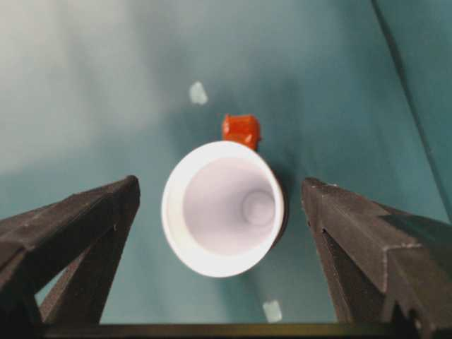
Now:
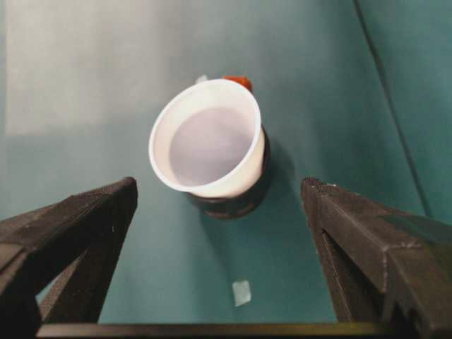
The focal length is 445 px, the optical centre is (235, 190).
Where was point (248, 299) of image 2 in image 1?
[280, 318]
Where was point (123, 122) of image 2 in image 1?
[120, 148]
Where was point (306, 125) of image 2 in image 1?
[316, 131]
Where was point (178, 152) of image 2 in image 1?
[193, 209]
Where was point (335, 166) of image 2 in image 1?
[351, 175]
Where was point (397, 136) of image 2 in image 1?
[414, 134]
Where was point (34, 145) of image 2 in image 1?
[33, 183]
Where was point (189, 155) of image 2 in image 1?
[204, 205]
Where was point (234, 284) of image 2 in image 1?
[264, 305]
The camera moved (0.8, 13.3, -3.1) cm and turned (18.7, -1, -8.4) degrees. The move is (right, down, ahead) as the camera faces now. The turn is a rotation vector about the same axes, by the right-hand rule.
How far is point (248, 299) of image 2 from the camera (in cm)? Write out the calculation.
Match in image 1: (280, 318)
Lens distortion: small
Corrected for the turn = (280, 318) rotated by (-18.7, 1, 8.4) degrees = (262, 506)
Parallax in y = 506 - 299 = 207 px
Pixels from centre = 506 - 190 = 316 px
Depth = (focal length · move down - pixels from centre · move ahead) / parallax = (445 · 13.3 - 316 · (-3.1)) / 207 = (5918.5 - (-979.6)) / 207 = 6898.1 / 207 = 33.3 cm
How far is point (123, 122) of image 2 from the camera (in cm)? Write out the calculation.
Match in image 1: (120, 148)
Lens distortion: small
Corrected for the turn = (120, 148) rotated by (-18.7, 1, 8.4) degrees = (123, 278)
Parallax in y = 278 - 122 = 156 px
Pixels from centre = 278 - 190 = 88 px
Depth = (focal length · move down - pixels from centre · move ahead) / parallax = (445 · 13.3 - 88 · (-3.1)) / 156 = (5918.5 - (-272.8)) / 156 = 6191.3 / 156 = 39.7 cm
